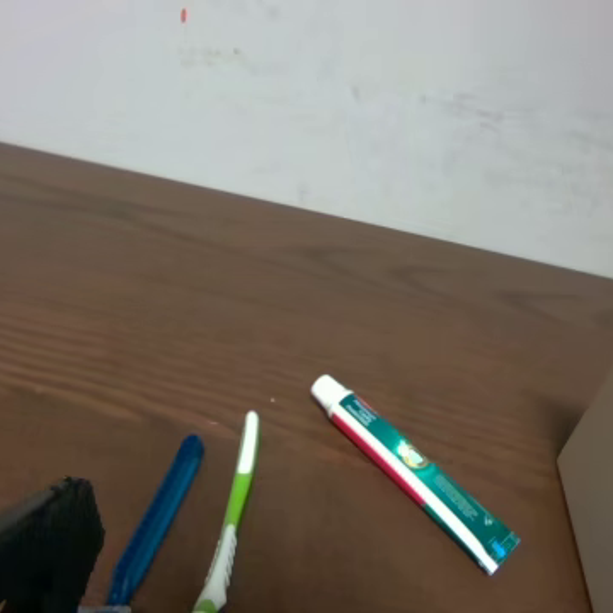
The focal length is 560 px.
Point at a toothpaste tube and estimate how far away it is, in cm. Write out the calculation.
Pixel: (477, 530)
Edge pixels: (320, 377), (505, 558)
Apparent size = sqrt((505 - 320)^2 + (558 - 377)^2) = 259 px
Actual size ≈ 14.5 cm
Depth = focal length * actual size / apparent size = 560 * 14.5 / 259 = 31.4 cm
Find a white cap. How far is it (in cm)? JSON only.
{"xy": [331, 392], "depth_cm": 34.0}
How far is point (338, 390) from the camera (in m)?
0.34
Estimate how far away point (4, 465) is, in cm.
27.3
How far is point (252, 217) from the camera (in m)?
0.57
